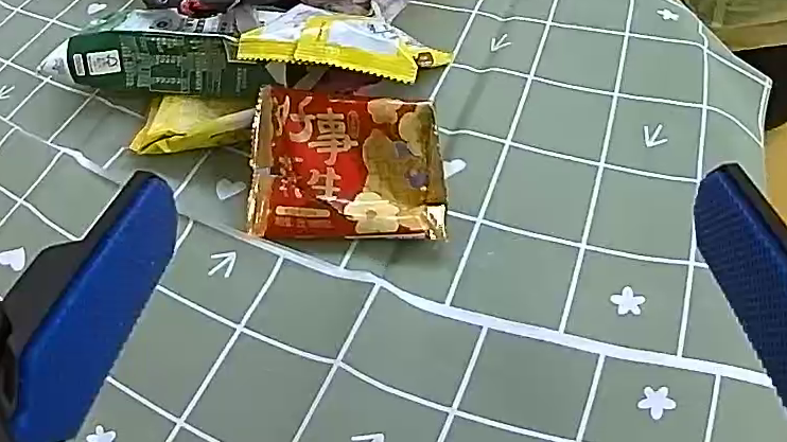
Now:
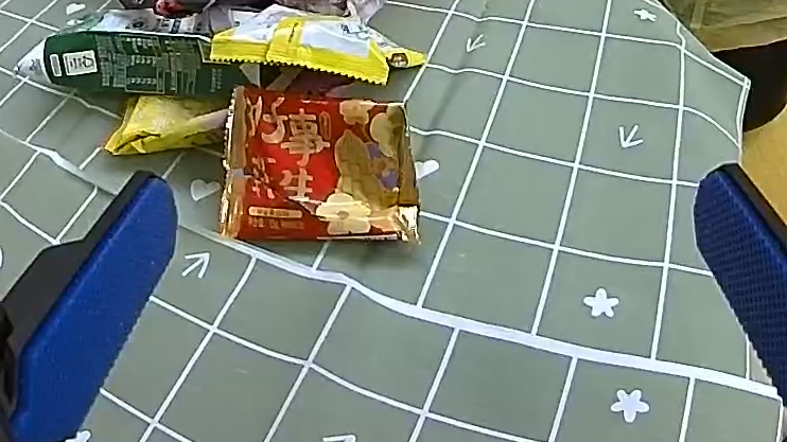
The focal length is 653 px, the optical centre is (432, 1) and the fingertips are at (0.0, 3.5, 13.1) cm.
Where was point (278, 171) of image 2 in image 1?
[305, 170]
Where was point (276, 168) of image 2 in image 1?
[303, 167]
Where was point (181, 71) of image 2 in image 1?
[207, 71]
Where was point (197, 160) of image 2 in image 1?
[223, 159]
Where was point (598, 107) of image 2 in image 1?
[623, 106]
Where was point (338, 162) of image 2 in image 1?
[366, 161]
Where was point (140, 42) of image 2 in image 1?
[164, 42]
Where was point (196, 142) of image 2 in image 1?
[222, 141]
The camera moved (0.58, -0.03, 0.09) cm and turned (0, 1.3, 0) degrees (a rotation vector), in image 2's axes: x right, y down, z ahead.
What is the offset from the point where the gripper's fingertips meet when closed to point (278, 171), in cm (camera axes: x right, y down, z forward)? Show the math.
Match in image 1: (305, 170)
Lens distortion: too large to triangulate
Estimated depth ≈ 27.5 cm
Right of the camera ≈ -6.8 cm
Down from the camera ≈ 7.5 cm
Offset = (right, down, depth) − fingertips = (-6.8, 7.5, 27.5) − (0.0, 3.5, 13.1) = (-6.8, 4.0, 14.4) cm
Would closing now pinch that exact spot? no
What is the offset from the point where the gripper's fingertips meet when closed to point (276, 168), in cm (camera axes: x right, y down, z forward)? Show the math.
Match in image 1: (303, 167)
Lens distortion: too large to triangulate
Estimated depth ≈ 27.6 cm
Right of the camera ≈ -6.9 cm
Down from the camera ≈ 7.4 cm
Offset = (right, down, depth) − fingertips = (-6.9, 7.4, 27.6) − (0.0, 3.5, 13.1) = (-6.9, 3.9, 14.5) cm
Would closing now pinch that exact spot? no
